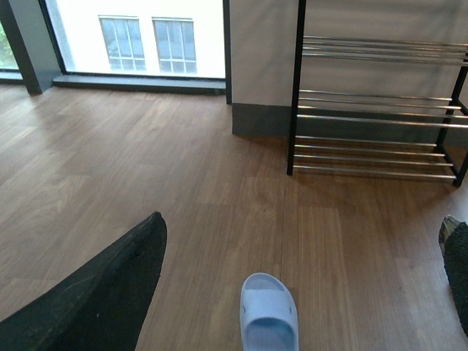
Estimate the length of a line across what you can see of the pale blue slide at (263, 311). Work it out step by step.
Physical size: about 9.5 cm
Edges: (240, 311), (296, 311)
Size in pixels = 296 - 240 = 56 px
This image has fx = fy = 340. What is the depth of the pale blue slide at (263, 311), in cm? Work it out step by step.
Depth = focal length * physical size / size in pixels = 340 * 9.5 / 56 = 57.7 cm
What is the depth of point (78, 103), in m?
1.448
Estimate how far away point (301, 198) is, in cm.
89.8
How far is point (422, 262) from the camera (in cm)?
73.6
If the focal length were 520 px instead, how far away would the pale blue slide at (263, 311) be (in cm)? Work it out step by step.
Depth = focal length * physical size / size in pixels = 520 * 9.5 / 56 = 88.2 cm
